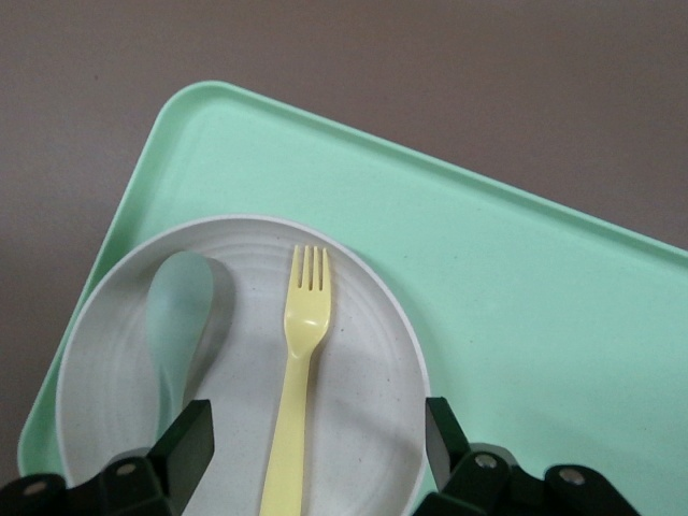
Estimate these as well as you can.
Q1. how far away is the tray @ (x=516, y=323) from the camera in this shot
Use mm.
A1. Approx. 222 millimetres

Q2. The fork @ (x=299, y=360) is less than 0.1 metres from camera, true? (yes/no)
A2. No

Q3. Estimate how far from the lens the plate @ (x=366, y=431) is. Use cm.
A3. Approx. 21.9 centimetres

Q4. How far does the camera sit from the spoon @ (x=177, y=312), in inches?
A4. Approx. 7.8 inches

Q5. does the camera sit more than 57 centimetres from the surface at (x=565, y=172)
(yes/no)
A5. No

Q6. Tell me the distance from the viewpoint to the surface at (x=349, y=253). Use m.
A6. Approx. 0.197 metres

